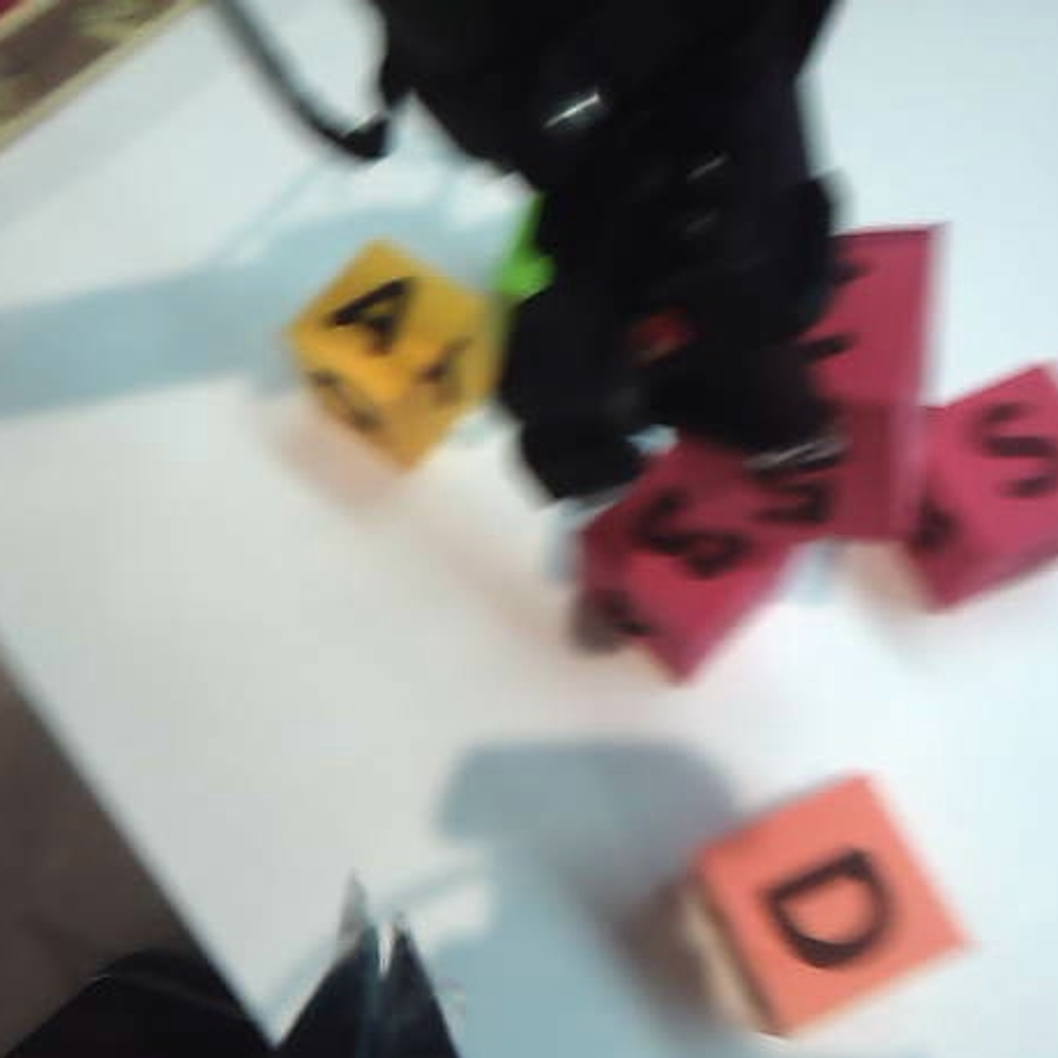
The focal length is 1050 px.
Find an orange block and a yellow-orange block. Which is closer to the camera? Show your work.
Orange block: at (817, 893), depth ≈ 27.2 cm
Yellow-orange block: at (397, 344), depth ≈ 35.0 cm
Comparison: 27.2 < 35.0
Closer: orange block
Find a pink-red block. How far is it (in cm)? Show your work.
Location: (1026, 478)
Endpoints: (962, 398), (1044, 563)
Apparent size = √((1044 - 962)² + (563 - 398)²) = 184 px
Physical size ≈ 5.6 cm
Distance from the camera = focal length · physical size / apparent size = 1050 · 5.6 / 184 = 32.0 cm
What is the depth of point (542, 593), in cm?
36.4
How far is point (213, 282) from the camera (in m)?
0.434
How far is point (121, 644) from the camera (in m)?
0.377
